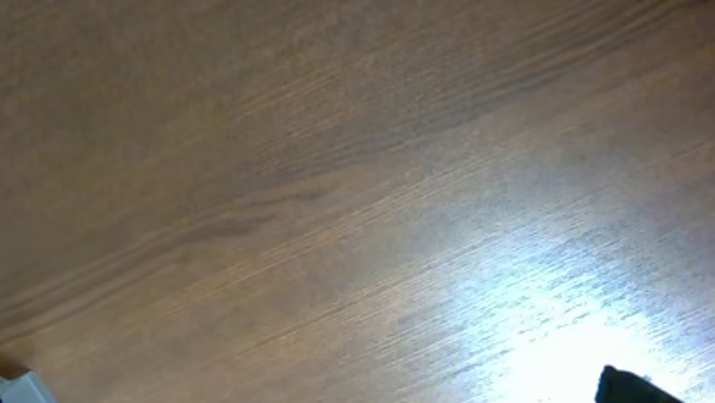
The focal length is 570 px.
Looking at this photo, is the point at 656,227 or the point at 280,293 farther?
the point at 656,227

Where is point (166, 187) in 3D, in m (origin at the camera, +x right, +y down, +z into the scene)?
(-0.122, -0.009, 0.352)

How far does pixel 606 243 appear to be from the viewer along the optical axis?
1.324 feet

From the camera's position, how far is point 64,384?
1.180 feet

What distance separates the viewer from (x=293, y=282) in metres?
0.374

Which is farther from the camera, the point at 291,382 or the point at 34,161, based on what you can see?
the point at 291,382

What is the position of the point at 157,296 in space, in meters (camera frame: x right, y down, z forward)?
(-0.131, 0.063, 0.361)

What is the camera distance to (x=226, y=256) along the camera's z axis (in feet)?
1.195

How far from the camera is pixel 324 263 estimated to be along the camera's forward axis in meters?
0.375

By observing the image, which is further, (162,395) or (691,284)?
(691,284)

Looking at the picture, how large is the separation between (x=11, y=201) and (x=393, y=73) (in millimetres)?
256

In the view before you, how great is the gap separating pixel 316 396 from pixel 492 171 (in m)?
0.190

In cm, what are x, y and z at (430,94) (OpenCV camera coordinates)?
(4.5, -6.8, 37.0)

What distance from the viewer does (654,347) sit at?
0.420 meters

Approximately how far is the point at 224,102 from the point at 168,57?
44 millimetres

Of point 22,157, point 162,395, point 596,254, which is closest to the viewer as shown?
point 22,157

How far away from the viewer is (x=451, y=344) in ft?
1.304

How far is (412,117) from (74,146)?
215 mm

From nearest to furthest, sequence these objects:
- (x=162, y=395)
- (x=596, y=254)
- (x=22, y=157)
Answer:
(x=22, y=157)
(x=162, y=395)
(x=596, y=254)

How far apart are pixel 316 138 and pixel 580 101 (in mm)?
170

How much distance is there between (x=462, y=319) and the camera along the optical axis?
0.396 metres

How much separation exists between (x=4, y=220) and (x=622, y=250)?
0.406m

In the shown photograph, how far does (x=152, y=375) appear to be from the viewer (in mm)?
368
